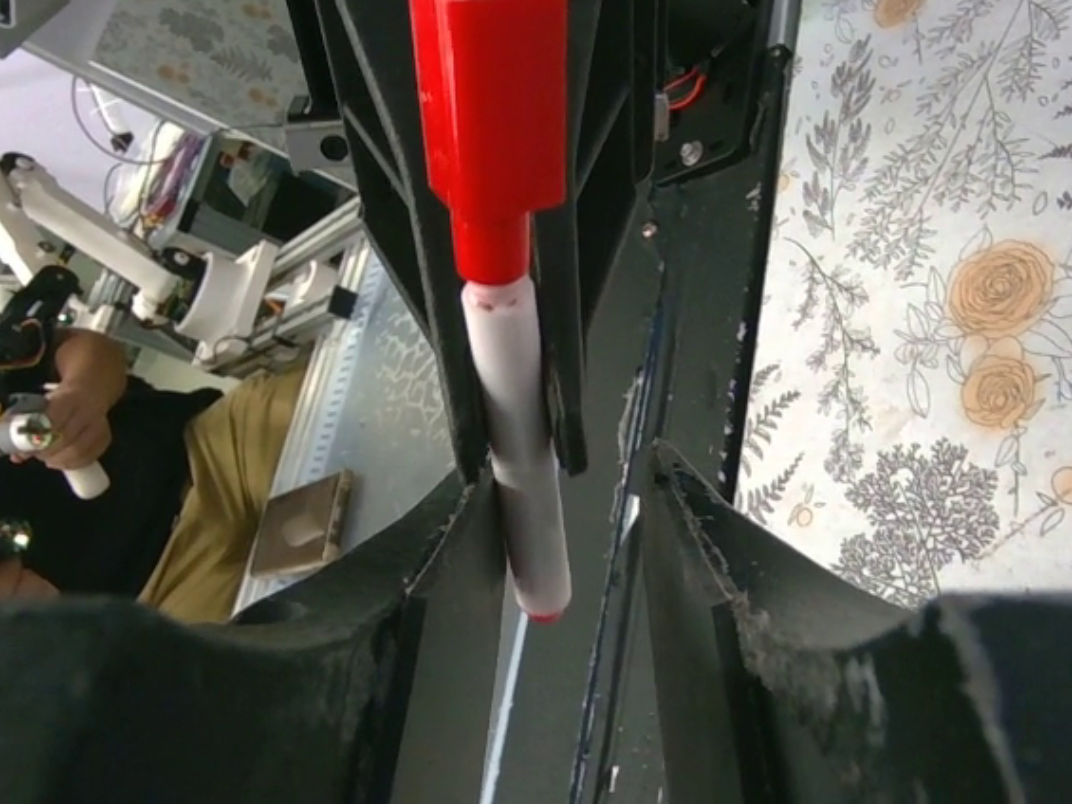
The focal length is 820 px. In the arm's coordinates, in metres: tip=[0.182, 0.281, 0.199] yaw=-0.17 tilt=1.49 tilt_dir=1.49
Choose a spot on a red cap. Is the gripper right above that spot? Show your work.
Red cap: pixel (490, 36)
Spot straight below the gripper: (1031, 637)
Error right in the image ≈ 0.056 m (as if seen from straight overhead; perspective puts the point's pixel left of the landing spot)
Error up in the image ≈ 0.008 m
Image right, in the arm's axes = (cos(yaw), sin(yaw)) = (cos(-0.17), sin(-0.17)) = (0.986, -0.169)
Image up, in the arm's axes = (-sin(yaw), cos(yaw)) = (0.169, 0.986)
Move = error right · image right + error up · image up = 0.056 · (0.986, -0.169) + 0.008 · (0.169, 0.986) = (0.057, -0.002) m
Goal = tip + move = (0.182, 0.281) + (0.057, -0.002) = (0.239, 0.279) m
Distance to move = √(0.057² + (-0.002)²) = 0.057 m
Lined up (within 0.02 m)? 0.057 ≥ 0.02, so no
